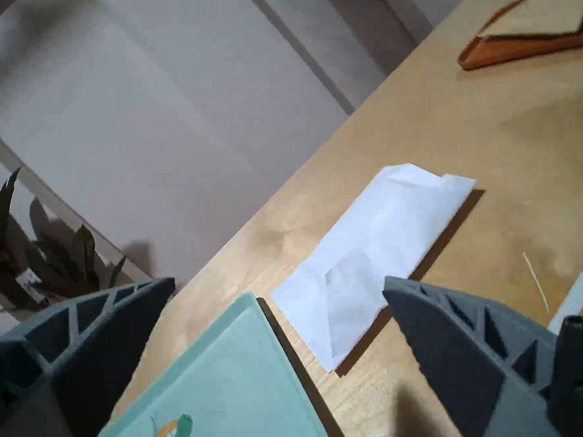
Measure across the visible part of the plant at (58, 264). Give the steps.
Real size ≈ 24.6 cm
Opposite edges: (32, 269), (95, 257)
Apparent size = sqrt((95 - 32)^2 + (269 - 257)^2) = 64 px
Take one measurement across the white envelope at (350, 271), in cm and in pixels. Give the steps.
Real size ≈ 17.1 cm
Opposite edges: (300, 336), (428, 172)
Apparent size = sqrt((428 - 300)^2 + (336 - 172)^2) = 208 px
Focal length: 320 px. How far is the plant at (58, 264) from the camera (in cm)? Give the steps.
Distance = focal length * real size / apparent size = 320 * 24.6 / 64 = 123.0 cm
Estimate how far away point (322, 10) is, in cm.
179.2
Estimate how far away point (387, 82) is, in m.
0.626
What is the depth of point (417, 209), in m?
0.242
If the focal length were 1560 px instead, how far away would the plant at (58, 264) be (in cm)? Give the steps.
Distance = focal length * real size / apparent size = 1560 * 24.6 / 64 = 599.6 cm
